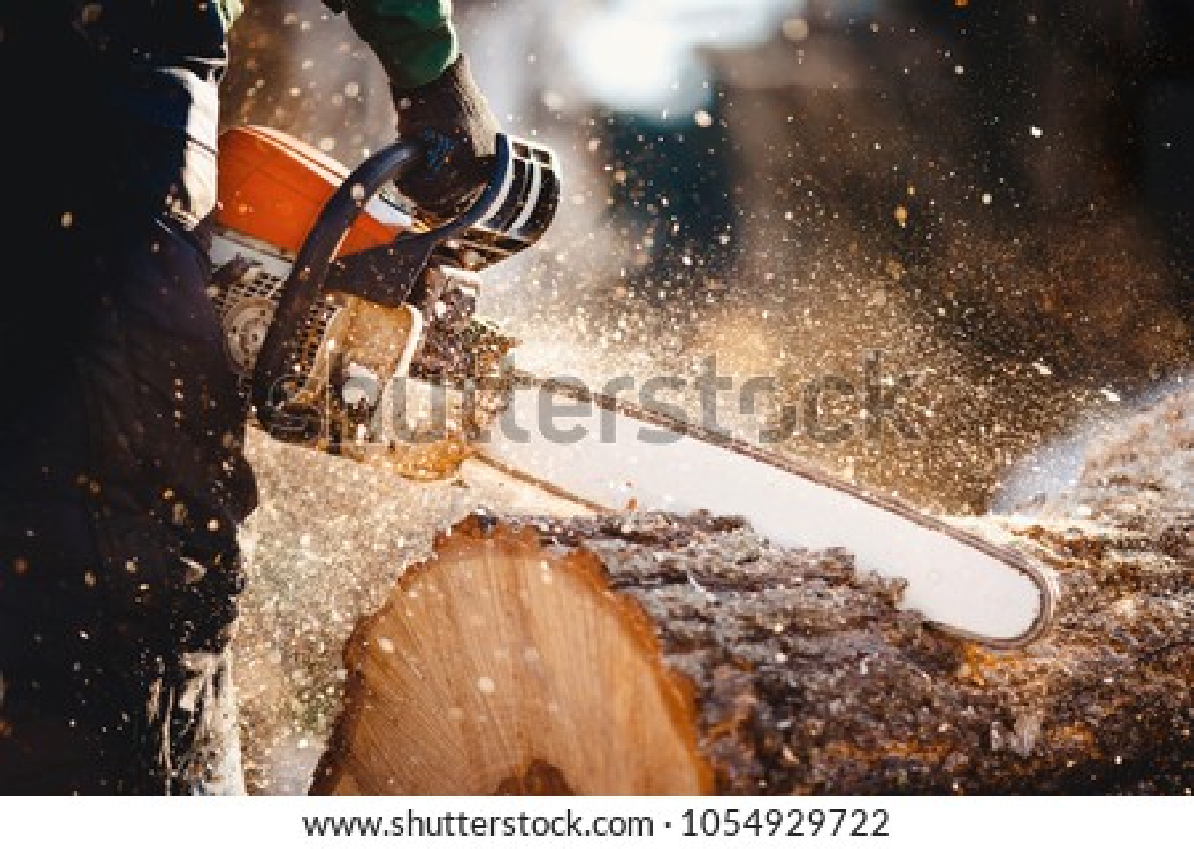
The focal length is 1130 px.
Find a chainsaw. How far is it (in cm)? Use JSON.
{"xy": [457, 388], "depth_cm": 106.7}
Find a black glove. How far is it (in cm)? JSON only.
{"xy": [447, 139], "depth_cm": 102.0}
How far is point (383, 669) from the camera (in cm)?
93.5
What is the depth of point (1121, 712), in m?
0.990
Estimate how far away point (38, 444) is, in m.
0.984
